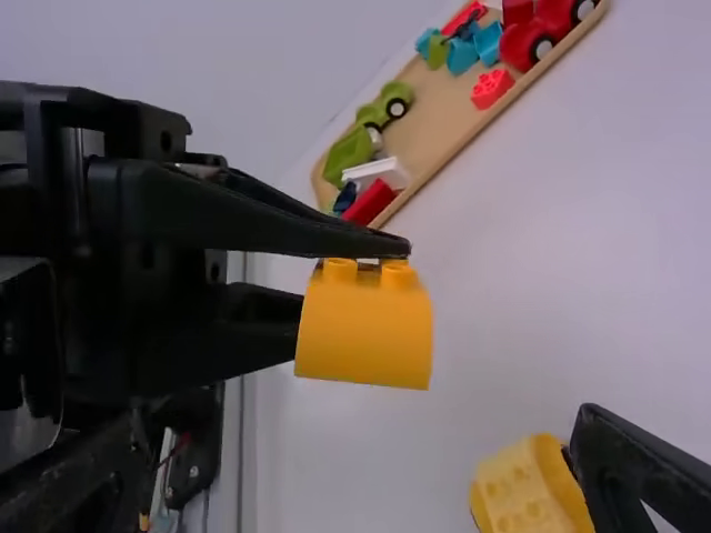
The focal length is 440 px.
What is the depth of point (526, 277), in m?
0.314
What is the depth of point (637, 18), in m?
0.373
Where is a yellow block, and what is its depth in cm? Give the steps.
Location: (367, 313)
Opposite edges: (302, 313), (432, 327)
Size in pixels = √((432 − 302)² + (327 − 313)²) = 131 px
Real size ≈ 3.3 cm
Distance from the camera = focal length × real size ÷ size in pixels = 440 × 3.3 ÷ 131 = 11.1 cm
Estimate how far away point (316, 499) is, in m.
0.344
